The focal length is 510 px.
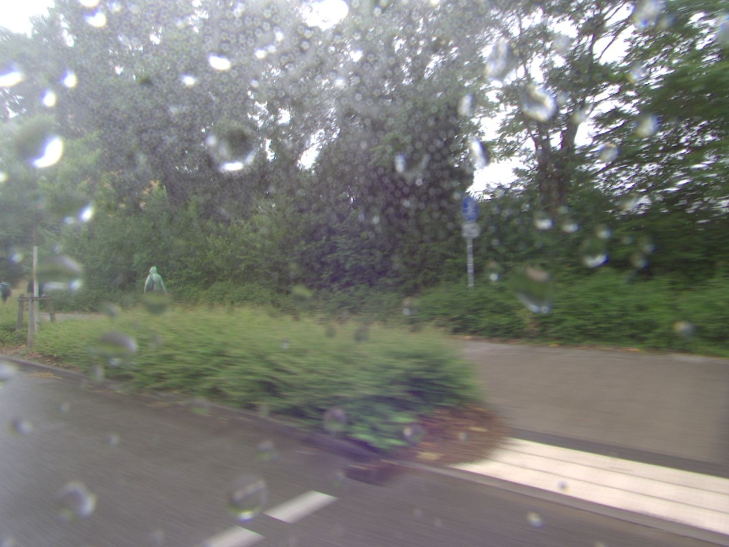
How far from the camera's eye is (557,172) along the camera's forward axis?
14.1 m

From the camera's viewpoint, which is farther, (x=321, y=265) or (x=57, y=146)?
(x=321, y=265)

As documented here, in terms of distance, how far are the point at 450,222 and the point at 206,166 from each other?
16690mm

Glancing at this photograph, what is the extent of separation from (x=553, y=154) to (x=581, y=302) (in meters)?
5.92

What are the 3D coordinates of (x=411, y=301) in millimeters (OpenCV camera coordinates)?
(1213, 707, 13180)

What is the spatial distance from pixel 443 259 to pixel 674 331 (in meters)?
5.71

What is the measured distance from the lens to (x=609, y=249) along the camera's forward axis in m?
10.8

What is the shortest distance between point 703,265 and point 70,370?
1163 cm

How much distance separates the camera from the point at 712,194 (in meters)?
9.32

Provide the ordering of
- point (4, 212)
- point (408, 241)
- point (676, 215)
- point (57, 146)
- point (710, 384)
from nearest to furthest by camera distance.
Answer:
point (710, 384), point (676, 215), point (4, 212), point (57, 146), point (408, 241)

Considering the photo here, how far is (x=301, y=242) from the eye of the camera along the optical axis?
48.8 ft

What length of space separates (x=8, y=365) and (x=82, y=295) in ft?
44.5

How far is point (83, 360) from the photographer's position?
7.97 metres

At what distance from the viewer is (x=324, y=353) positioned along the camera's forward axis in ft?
17.9

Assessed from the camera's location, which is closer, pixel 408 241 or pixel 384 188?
pixel 408 241

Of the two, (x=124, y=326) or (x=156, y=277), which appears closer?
(x=124, y=326)

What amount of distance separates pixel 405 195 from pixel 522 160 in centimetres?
628

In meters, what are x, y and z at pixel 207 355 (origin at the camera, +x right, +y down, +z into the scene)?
(-1.96, 0.98, 6.28)

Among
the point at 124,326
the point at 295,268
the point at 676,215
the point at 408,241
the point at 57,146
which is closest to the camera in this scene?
the point at 124,326

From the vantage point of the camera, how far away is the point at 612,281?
9684 mm

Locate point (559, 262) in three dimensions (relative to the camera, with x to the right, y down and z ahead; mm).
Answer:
(4030, -230, 10632)

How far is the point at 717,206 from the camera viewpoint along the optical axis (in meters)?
9.36

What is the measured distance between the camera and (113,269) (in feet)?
70.0
